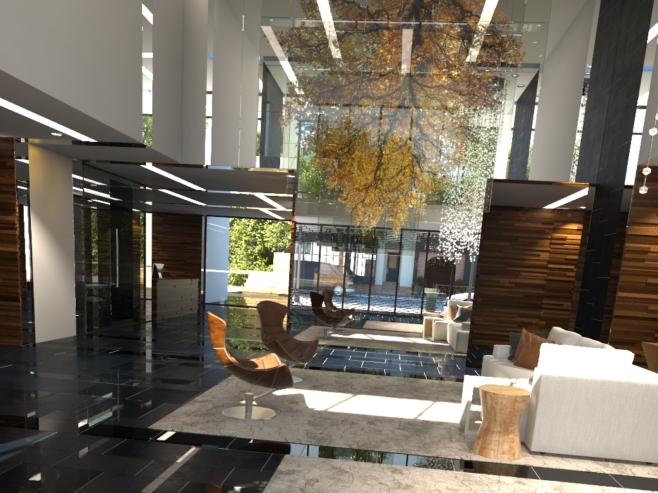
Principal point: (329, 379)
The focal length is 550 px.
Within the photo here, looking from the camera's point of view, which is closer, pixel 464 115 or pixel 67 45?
pixel 67 45

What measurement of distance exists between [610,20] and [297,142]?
4561 mm

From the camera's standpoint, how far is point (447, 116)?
7122 mm

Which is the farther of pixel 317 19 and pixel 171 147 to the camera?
pixel 171 147

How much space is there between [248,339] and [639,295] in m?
6.24

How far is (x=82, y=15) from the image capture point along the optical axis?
567 centimetres

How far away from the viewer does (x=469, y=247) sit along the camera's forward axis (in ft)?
27.1

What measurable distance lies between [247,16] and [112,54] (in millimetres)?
2673

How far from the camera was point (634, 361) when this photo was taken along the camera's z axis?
22.9 feet

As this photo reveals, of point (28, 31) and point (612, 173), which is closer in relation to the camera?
point (28, 31)

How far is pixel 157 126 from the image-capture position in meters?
7.58

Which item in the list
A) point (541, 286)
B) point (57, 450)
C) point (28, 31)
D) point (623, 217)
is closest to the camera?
point (57, 450)

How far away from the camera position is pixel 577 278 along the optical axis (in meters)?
8.38

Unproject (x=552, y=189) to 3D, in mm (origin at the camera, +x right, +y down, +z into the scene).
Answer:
(3472, -2956, 8592)

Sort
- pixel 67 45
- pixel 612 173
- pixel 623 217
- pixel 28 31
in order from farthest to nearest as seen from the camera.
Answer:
pixel 612 173 > pixel 623 217 > pixel 67 45 > pixel 28 31

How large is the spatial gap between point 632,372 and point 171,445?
371 cm

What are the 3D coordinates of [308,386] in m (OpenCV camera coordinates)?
(-0.23, 0.08, 6.43)

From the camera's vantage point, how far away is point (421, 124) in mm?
7176

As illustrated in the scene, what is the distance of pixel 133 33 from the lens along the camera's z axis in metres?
6.72

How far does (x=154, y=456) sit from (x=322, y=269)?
17.6 ft

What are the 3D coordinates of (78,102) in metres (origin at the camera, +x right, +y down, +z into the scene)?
(-2.59, -2.87, 5.74)

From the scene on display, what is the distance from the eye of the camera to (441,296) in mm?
8445

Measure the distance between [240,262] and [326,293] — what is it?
9.95m
